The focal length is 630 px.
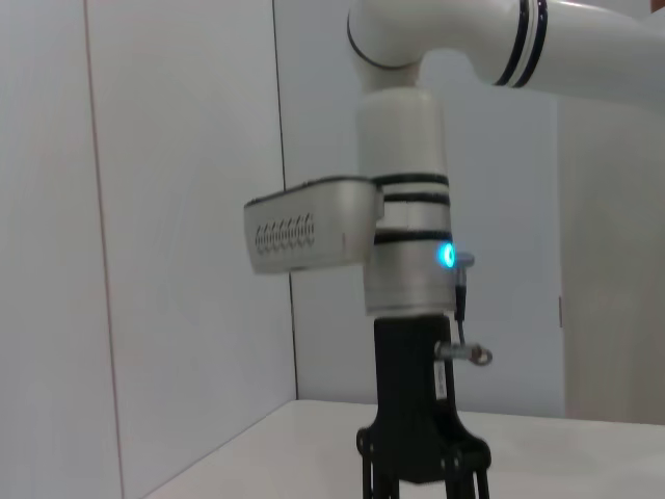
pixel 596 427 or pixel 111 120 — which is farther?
pixel 596 427

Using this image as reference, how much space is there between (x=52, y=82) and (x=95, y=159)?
0.252ft

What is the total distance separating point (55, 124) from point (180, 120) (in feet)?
0.638

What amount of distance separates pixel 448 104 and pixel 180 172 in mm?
401

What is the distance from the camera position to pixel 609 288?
1.392 meters

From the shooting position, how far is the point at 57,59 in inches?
21.78

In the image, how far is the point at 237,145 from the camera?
844 millimetres

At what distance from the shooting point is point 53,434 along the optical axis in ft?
1.724

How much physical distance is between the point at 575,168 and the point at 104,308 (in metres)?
1.132

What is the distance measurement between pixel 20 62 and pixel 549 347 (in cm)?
70.9

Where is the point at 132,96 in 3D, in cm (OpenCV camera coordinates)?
(-19.6, -15.9, 64.8)

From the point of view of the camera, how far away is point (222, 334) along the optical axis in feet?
2.572

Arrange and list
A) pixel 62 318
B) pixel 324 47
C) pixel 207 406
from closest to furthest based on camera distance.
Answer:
pixel 62 318
pixel 207 406
pixel 324 47

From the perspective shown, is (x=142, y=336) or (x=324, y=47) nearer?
(x=142, y=336)

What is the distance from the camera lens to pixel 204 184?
762 mm

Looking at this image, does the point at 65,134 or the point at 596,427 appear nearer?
the point at 65,134

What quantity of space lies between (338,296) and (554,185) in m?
0.342

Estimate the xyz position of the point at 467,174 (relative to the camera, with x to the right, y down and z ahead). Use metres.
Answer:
(0.199, -0.110, 0.893)

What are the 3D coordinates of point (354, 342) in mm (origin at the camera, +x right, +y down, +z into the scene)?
(44, 135, 946)

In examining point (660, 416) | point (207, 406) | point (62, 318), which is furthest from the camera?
point (660, 416)

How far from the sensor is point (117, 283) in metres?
0.609

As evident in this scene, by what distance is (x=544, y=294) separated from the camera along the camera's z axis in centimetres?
86.4

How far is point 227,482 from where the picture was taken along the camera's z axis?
2.220 ft
